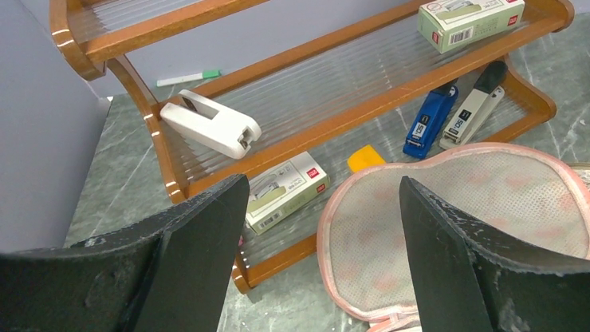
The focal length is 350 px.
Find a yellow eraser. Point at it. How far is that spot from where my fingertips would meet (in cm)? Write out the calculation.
Where the fingertips would meet: pixel (322, 183), depth ≈ 14.9 cm
Yellow eraser: pixel (364, 158), depth ≈ 46.4 cm
Forward = object depth - fingertip depth = 46.4 - 14.9 = 31.5 cm
Right of the fingertips ≈ 4.3 cm
Down from the fingertips ≈ 0.4 cm
Straight-line distance = √(forward² + right² + down²) = √(31.5² + 4.3² + 0.4²) = 31.8 cm
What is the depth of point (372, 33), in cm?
43.7
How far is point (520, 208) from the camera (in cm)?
37.2
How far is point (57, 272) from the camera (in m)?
0.049
